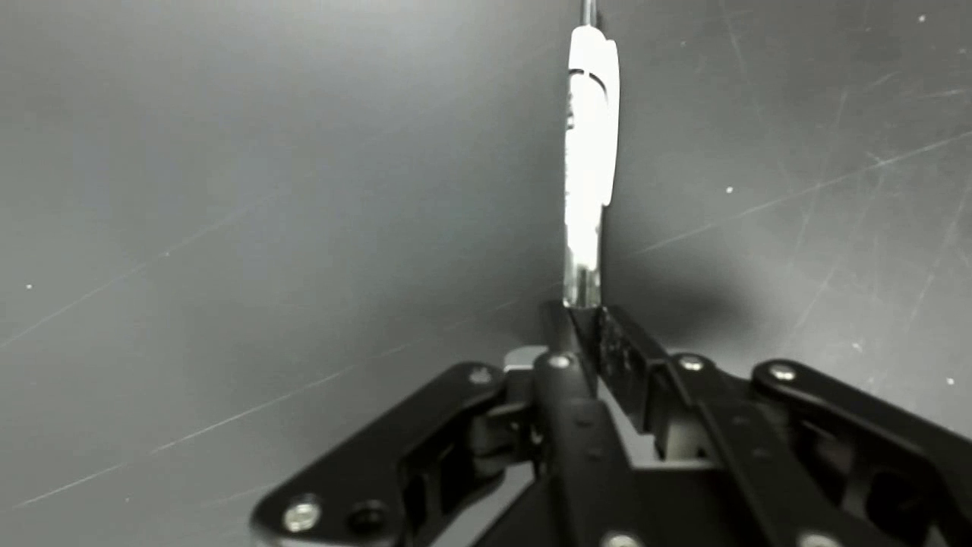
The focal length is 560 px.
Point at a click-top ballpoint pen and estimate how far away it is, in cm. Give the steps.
Pixel: (592, 65)
Opposite edges: (564, 153), (615, 155)
Span in the image = √((615 − 564)² + (155 − 153)²) = 51 px
True span ≈ 1.5 cm
Depth = focal length × true span / span in the image = 560 × 1.5 / 51 = 16.5 cm
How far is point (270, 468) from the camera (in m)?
0.193
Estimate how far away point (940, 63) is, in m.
0.153
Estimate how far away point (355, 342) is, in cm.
18.2
